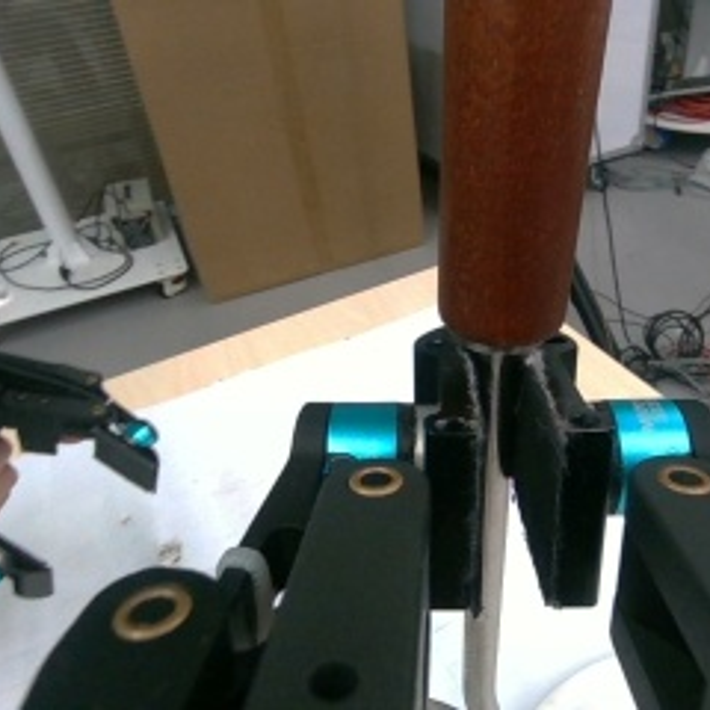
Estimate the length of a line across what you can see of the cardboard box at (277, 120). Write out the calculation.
Real size: about 71.5 cm
Edge pixels: (160, 153), (405, 86)
Size in pixels = sqrt((405 - 160)^2 + (153 - 86)^2) = 254 px
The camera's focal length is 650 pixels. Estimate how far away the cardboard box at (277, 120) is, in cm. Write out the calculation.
Depth = focal length * real size / size in pixels = 650 * 71.5 / 254 = 183.0 cm
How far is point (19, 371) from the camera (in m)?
0.325
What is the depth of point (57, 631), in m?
0.408
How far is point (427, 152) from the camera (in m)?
2.420
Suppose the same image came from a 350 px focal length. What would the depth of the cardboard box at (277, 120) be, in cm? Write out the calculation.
Depth = focal length * real size / size in pixels = 350 * 71.5 / 254 = 98.5 cm
